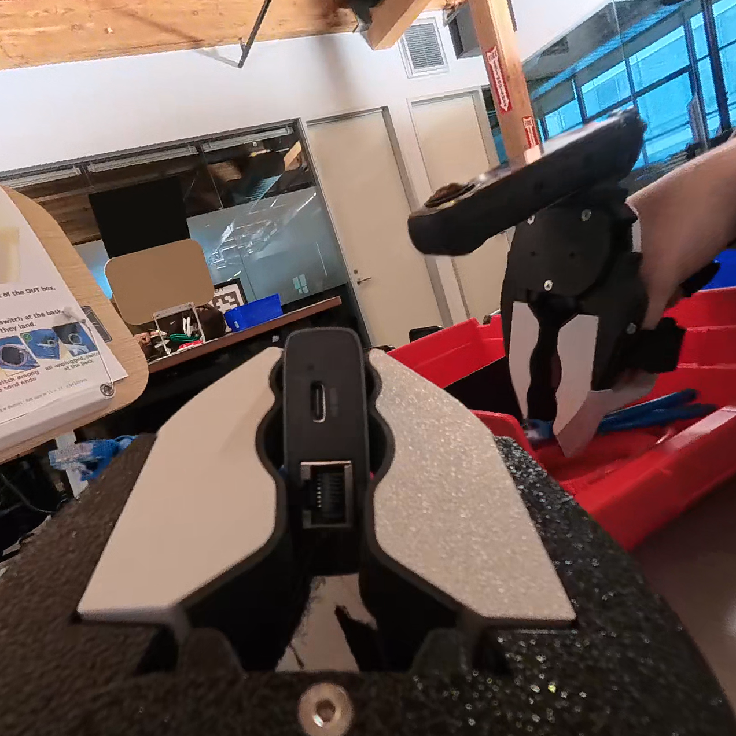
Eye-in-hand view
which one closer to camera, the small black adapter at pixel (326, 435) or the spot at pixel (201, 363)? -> The small black adapter at pixel (326, 435).
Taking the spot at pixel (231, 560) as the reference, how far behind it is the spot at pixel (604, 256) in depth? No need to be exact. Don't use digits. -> One hundred eighty-three millimetres.
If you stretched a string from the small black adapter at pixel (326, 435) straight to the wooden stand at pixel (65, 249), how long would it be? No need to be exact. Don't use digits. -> Four hundred fifty-two millimetres.
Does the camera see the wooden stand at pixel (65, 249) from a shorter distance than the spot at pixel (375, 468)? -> No.
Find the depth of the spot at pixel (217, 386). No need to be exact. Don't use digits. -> One hundred five millimetres.
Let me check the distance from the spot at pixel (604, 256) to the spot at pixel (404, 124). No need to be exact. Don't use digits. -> Five thousand one hundred fourteen millimetres.
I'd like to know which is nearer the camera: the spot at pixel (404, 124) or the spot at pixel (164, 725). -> The spot at pixel (164, 725).
